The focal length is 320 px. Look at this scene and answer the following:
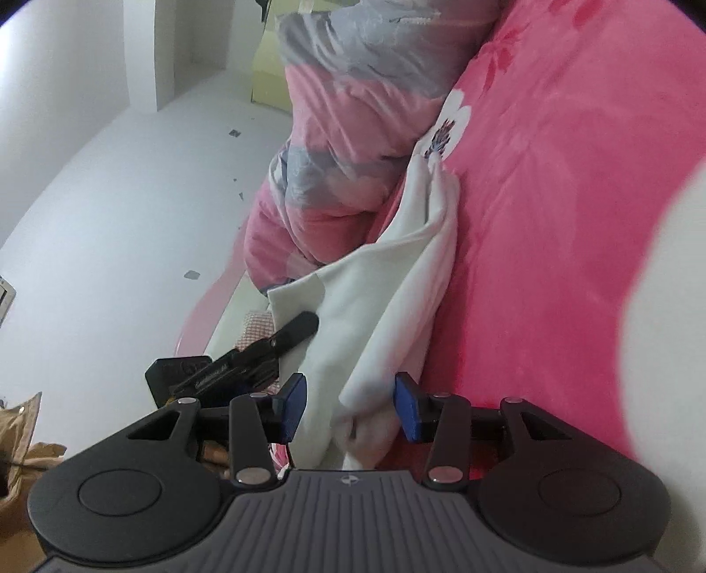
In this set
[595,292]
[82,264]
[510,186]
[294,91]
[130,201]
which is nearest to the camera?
[595,292]

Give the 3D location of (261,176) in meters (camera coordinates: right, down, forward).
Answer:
(-0.608, -0.847, 2.060)

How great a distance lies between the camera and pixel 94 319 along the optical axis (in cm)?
136.7

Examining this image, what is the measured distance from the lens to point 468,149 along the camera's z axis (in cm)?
32.9

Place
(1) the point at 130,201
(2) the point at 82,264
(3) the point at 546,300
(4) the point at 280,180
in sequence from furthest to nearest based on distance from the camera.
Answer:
(1) the point at 130,201 > (2) the point at 82,264 > (4) the point at 280,180 > (3) the point at 546,300

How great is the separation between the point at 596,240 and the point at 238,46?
3272mm

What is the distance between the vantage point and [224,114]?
87.23 inches

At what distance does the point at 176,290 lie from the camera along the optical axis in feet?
5.234

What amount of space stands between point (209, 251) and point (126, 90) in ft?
6.195

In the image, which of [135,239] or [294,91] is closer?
[294,91]

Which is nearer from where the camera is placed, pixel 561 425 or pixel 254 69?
pixel 561 425

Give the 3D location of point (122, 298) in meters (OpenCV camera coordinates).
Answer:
(-1.239, -0.016, 1.472)

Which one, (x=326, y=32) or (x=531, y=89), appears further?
(x=326, y=32)

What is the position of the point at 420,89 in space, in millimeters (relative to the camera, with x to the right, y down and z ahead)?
(123, -380, 493)

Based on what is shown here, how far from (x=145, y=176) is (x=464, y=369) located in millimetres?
2382

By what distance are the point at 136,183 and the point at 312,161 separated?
1.871 m

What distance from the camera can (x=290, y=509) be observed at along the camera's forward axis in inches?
1.91

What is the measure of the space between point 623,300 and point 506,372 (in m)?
0.061

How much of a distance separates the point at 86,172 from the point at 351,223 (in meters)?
2.262

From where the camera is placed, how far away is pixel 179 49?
6.787ft

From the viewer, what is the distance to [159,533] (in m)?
0.036

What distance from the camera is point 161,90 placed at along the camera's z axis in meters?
1.968

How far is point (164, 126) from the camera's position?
2026 mm
